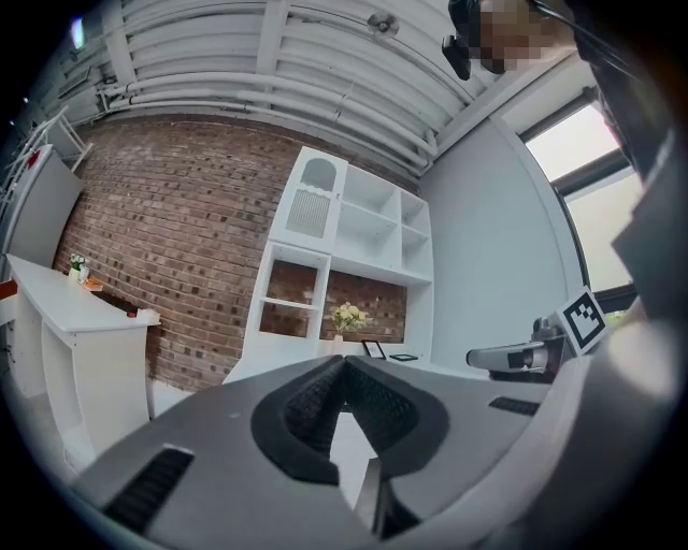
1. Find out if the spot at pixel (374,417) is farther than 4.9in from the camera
No
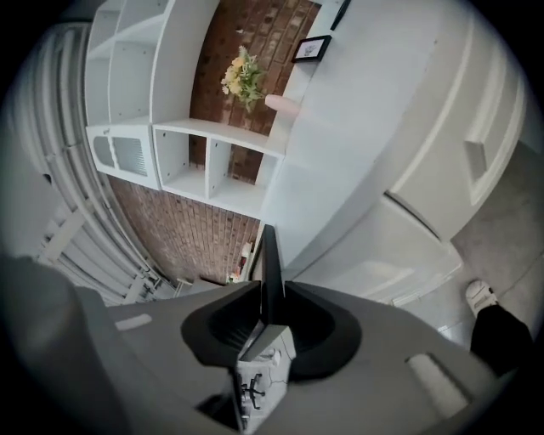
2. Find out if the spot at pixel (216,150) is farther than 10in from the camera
Yes
